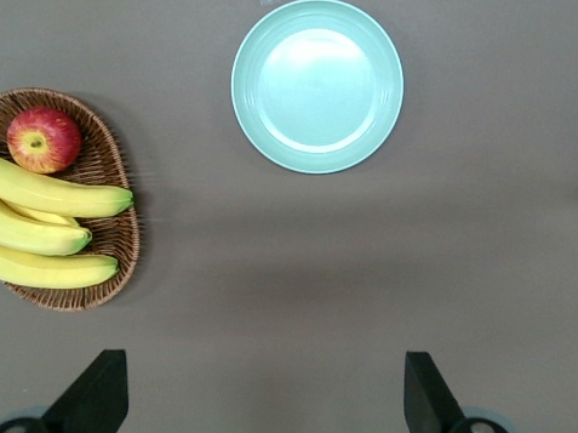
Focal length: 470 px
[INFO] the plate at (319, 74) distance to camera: 55 centimetres
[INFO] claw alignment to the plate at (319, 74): Right: 4 centimetres / up: 16 centimetres
